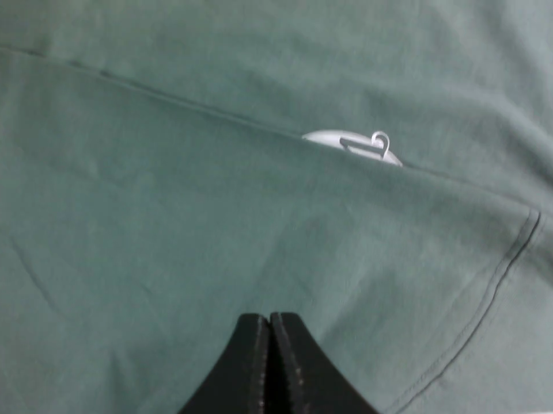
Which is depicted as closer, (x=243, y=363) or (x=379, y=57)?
(x=243, y=363)

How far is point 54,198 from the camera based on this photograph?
23.5 centimetres

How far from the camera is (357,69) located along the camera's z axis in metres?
0.260

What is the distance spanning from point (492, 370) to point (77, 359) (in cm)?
18.2

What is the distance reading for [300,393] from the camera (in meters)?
0.081

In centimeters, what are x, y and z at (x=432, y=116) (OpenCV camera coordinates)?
(7.6, -4.4, 25.9)

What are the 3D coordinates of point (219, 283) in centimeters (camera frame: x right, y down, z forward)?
(-2.5, 3.5, 23.3)

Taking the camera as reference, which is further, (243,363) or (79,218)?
(79,218)

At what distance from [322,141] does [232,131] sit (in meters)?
0.043

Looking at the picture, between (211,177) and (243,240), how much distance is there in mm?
33

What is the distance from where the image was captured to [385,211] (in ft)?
0.809

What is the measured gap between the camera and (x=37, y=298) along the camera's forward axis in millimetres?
223

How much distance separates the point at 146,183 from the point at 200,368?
8.7 cm

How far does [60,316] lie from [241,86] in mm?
134

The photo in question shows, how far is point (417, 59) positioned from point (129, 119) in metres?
0.144

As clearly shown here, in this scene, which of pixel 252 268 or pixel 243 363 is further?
pixel 252 268

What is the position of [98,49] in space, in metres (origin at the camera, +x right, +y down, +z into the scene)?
(-0.086, -0.076, 0.251)

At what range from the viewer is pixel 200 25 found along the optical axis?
25.8 cm

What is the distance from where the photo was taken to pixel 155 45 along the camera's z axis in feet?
0.834

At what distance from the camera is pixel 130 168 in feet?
0.790

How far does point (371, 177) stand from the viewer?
249 mm
